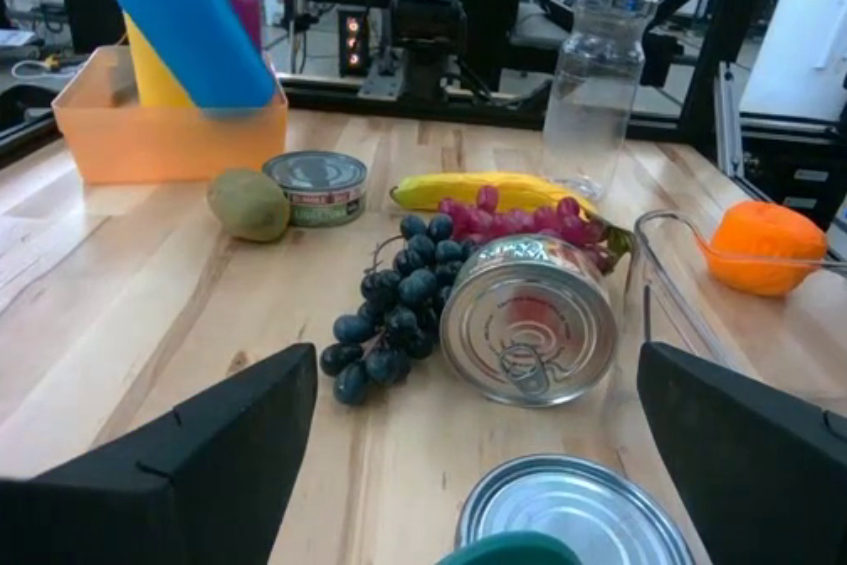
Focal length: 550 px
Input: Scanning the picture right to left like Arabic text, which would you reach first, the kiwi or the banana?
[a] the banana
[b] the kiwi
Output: a
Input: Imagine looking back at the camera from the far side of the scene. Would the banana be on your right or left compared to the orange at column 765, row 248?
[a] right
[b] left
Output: a
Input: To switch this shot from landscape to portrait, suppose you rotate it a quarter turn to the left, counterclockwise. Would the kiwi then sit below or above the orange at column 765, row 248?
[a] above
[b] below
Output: b
